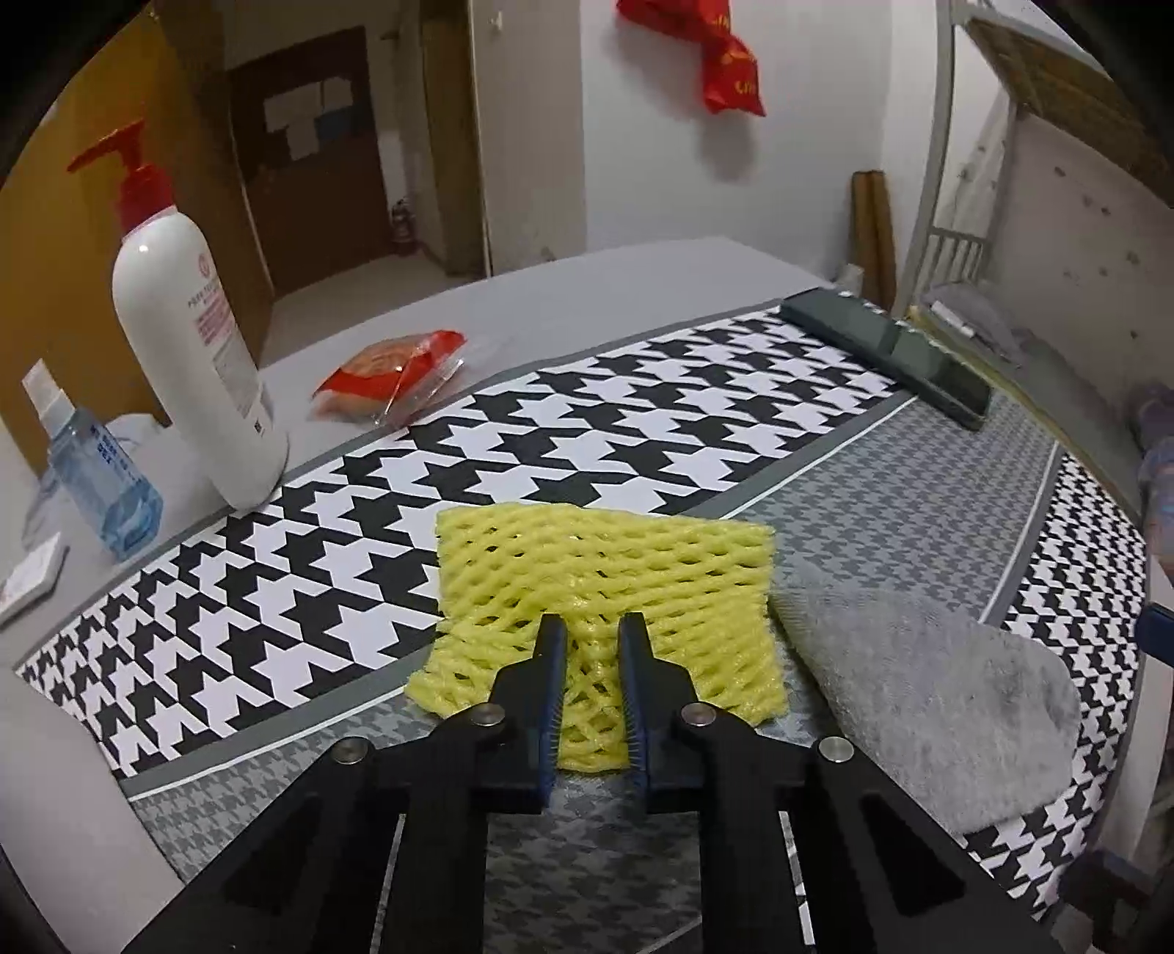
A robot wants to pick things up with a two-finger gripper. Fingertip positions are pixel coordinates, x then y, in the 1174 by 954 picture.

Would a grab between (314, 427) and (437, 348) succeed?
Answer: No

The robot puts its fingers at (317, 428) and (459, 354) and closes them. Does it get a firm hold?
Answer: No

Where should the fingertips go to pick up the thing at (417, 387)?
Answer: [[371, 438], [478, 346]]

